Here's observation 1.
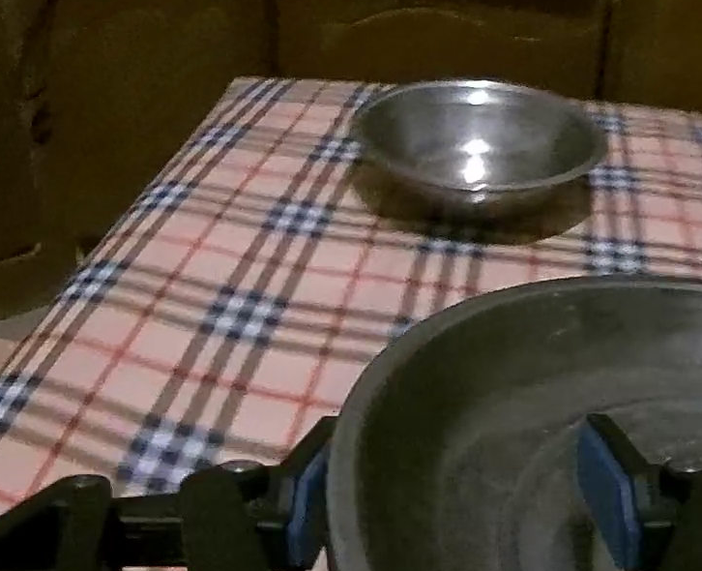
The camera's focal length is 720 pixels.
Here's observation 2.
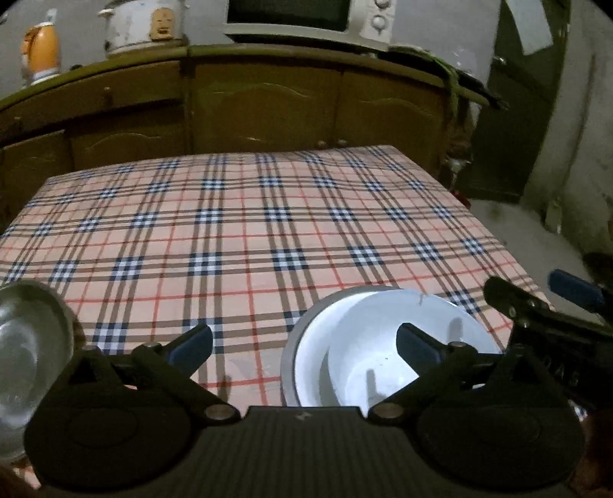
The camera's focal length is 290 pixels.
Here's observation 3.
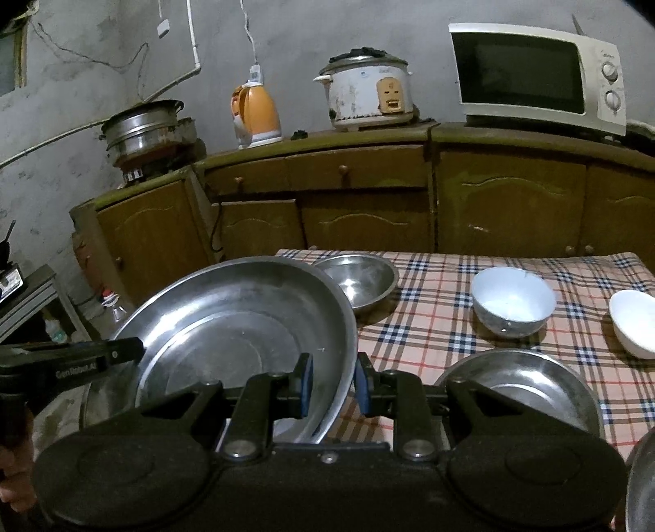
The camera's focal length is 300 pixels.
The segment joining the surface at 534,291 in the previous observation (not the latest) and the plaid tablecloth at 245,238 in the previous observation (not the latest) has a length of 44.0 centimeters.
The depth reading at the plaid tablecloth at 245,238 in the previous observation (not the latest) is 36.6 centimeters.
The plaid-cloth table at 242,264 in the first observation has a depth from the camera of 42.7 centimeters.
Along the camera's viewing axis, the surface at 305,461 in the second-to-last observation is 4.5 centimeters out.
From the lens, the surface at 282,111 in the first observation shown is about 60.7 centimeters away.
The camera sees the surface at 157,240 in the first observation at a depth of 44.2 centimeters.
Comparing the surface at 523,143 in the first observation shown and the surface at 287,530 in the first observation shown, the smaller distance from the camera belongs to the surface at 287,530 in the first observation shown.
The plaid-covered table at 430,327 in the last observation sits 43.4 centimeters from the camera.
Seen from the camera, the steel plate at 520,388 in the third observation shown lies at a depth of 30.5 centimeters.
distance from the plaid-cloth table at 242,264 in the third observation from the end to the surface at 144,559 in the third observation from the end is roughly 33.5 centimeters
